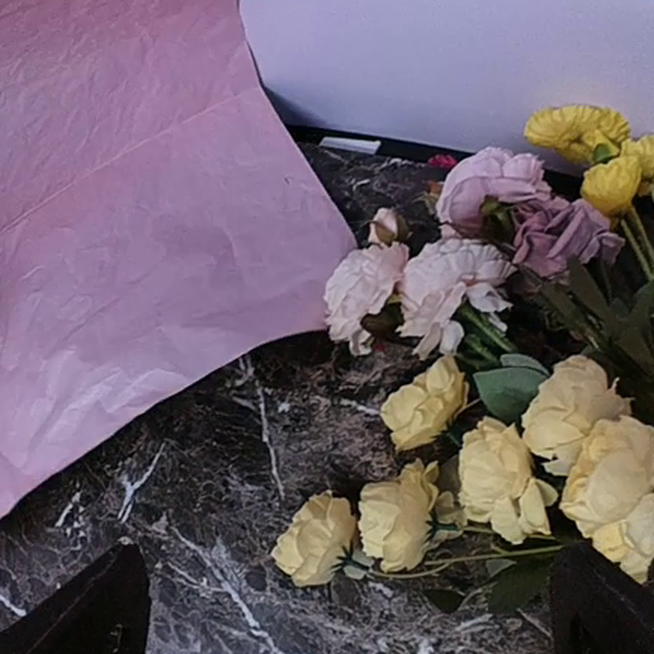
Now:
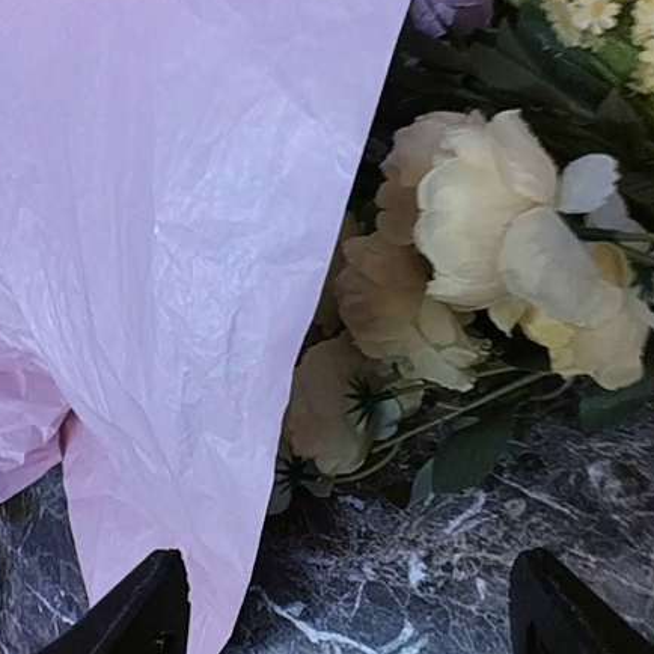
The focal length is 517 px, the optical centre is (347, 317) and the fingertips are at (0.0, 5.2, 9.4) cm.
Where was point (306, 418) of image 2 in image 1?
[399, 533]
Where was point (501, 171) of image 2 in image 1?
[648, 467]
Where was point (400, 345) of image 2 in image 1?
[490, 505]
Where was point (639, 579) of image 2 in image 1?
out of view
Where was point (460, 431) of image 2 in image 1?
[506, 571]
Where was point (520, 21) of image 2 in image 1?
[646, 288]
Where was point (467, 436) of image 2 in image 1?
[517, 577]
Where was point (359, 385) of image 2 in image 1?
[433, 514]
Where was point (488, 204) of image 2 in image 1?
[636, 487]
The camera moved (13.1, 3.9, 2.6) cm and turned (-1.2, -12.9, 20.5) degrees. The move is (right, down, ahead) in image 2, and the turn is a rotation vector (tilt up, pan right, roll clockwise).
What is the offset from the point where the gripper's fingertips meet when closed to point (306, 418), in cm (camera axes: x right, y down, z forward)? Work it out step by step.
Same point in image 1: (399, 533)
Lens distortion: noticeable, but triangulation still works here
With the camera's turn undone = (399, 533) rotated by (1.2, 12.9, -20.5) degrees = (595, 479)
Disparity in x = 595 - 306 = 289 px
Pixels from centre = 595 - 347 = 248 px
Depth = (focal length * move right - pixels from centre * move ahead) / disparity = (517 * 13.1 - 248 * 2.6) / 289 = (6772.7 - 644.8) / 289 = 6127.9 / 289 = 21.2 cm
Right of the camera = (x - centre x) * depth / focal length = (306 - 347) * 21.2 / 517 = -1.7 cm
Down from the camera = (y - centre y) * depth / focal length = (418 - 317) * 21.2 / 517 = 4.1 cm
From the fingertips = (right, down, depth) - fingertips = (-1.7, 4.1, 21.2) - (0.0, 5.2, 9.4) = (-1.7, -1.1, 11.8) cm
Between the fingers? no
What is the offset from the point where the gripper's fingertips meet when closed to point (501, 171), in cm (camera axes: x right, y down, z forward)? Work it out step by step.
Same point in image 1: (648, 467)
Lens distortion: too large to triangulate
Depth ~ 11.8 cm
Right of the camera ~ 3.7 cm
Down from the camera ~ -3.5 cm
From the fingertips = (right, down, depth) - fingertips = (3.7, -3.5, 11.8) - (0.0, 5.2, 9.4) = (3.7, -8.7, 2.4) cm
Between the fingers? no
